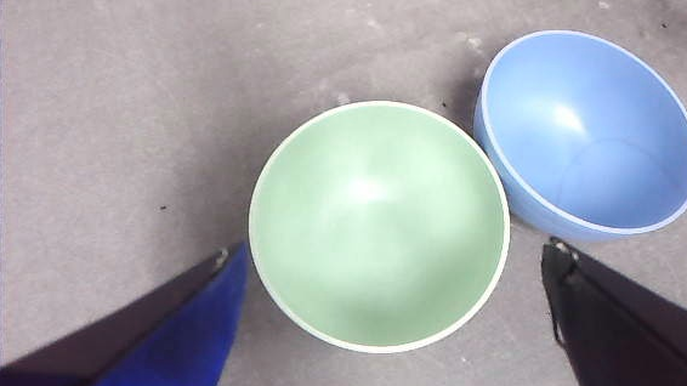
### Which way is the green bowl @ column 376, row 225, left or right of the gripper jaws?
left

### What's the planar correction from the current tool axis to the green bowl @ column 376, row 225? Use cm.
left by 1.4 centimeters, down by 12.2 centimeters

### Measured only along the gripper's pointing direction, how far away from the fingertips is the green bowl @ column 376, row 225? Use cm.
about 23.9 centimeters

